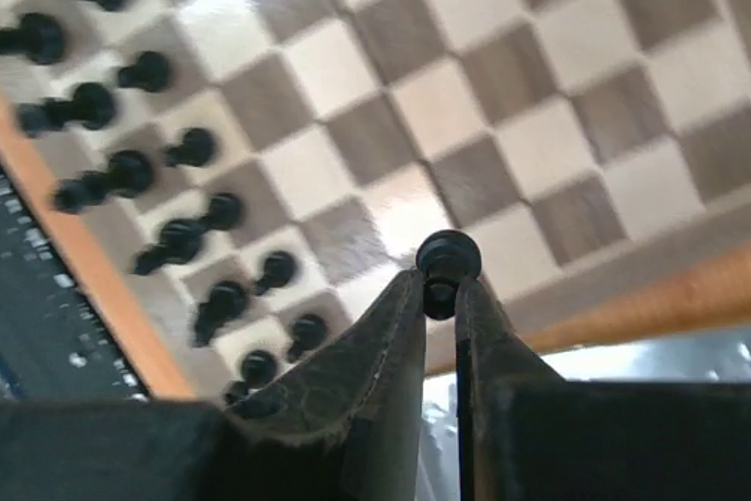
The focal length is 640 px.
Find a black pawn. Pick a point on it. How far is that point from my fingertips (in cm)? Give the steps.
Where the fingertips would meet: at (440, 288), depth ≈ 14.9 cm
Black pawn: at (449, 257), depth ≈ 14.7 cm
Ahead = object depth - fingertip depth = 14.7 - 14.9 = -0.2 cm
Right of the fingertips ≈ 0.2 cm
Down from the fingertips ≈ -0.7 cm
Total distance = √(ahead² + right² + down²) = √((-0.2)² + 0.2² + (-0.7)²) = 0.8 cm
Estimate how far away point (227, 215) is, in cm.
25.3
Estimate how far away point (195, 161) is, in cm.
24.7
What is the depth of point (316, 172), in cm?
25.0
